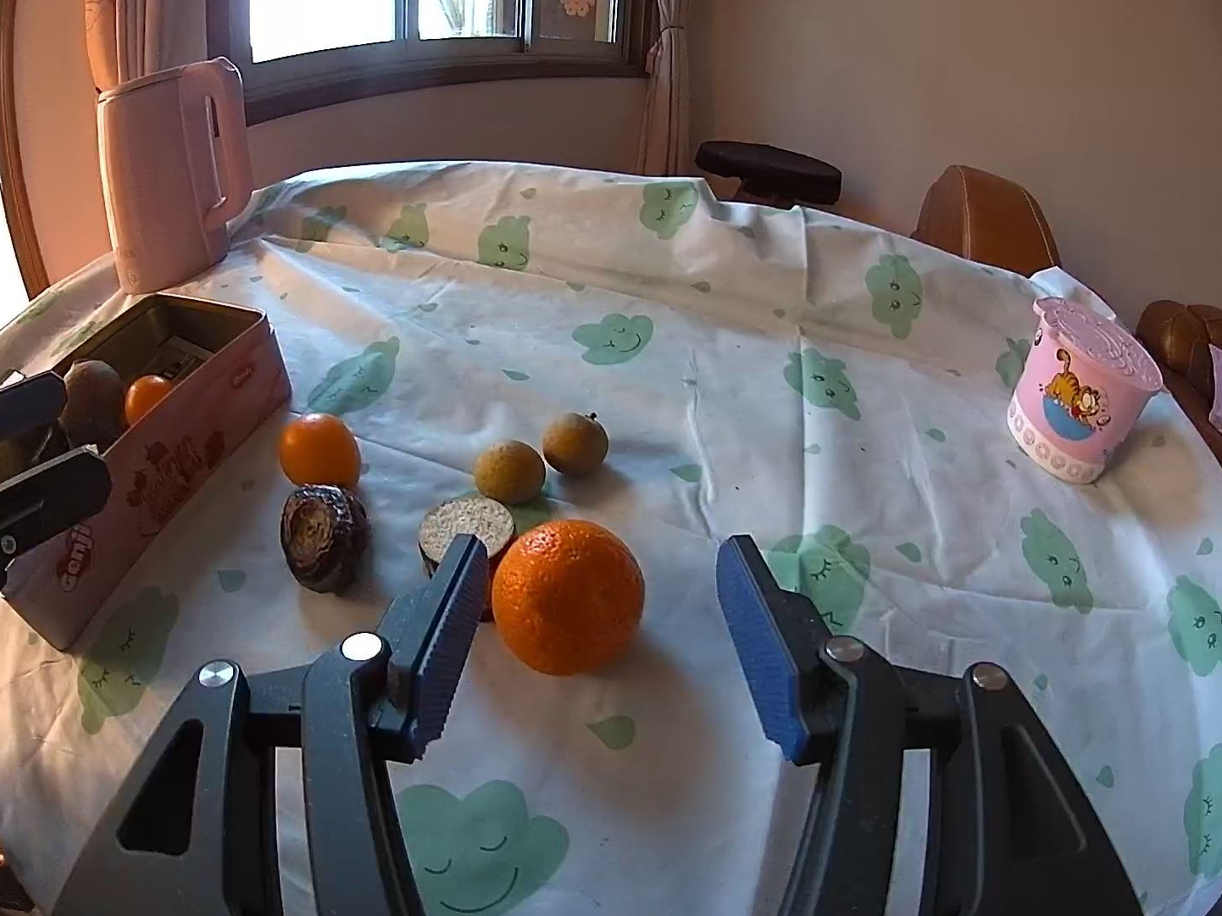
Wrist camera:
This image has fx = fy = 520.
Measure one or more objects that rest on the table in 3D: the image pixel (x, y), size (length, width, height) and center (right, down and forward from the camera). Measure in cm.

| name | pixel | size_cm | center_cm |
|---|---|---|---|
| orange fruit | [568, 596] | [4.0, 3.6, 3.9] | [-1.2, 4.6, 14.8] |
| dark purple round object | [324, 530] | [3.7, 3.4, 2.5] | [-10.2, 3.3, 16.4] |

